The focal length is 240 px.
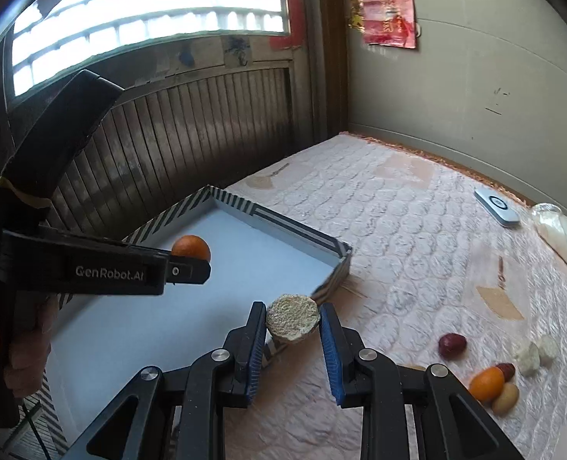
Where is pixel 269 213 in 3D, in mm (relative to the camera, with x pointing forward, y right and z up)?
(261, -15, 18)

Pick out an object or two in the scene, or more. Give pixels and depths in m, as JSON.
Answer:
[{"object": "slatted wall", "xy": [193, 126], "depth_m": 0.420}, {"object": "rough pale green fruit", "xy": [293, 318], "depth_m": 0.112}, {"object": "pink quilted mattress", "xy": [383, 215], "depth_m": 0.301}, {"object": "orange", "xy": [190, 248], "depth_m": 0.179}, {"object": "box", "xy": [298, 232], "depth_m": 0.244}]

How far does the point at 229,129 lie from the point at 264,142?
0.120 metres

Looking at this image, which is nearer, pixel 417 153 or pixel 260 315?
pixel 260 315

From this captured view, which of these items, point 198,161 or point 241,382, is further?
point 198,161

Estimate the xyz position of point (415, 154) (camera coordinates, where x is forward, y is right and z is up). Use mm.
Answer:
(471, 301, 181)

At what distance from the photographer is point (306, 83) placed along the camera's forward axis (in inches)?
23.31

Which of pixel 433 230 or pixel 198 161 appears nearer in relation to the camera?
pixel 433 230

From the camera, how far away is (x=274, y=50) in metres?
0.462

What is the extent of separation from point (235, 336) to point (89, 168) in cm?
39.0

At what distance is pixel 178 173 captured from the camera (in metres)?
0.434

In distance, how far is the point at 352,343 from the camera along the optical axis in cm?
8.2

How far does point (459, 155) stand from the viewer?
0.535 m

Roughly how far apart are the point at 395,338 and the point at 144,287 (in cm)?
18.6

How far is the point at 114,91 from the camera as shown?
7.8 centimetres

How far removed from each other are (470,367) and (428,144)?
656 millimetres

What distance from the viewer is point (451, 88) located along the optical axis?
17.74 inches

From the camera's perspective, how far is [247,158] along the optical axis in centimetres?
56.0
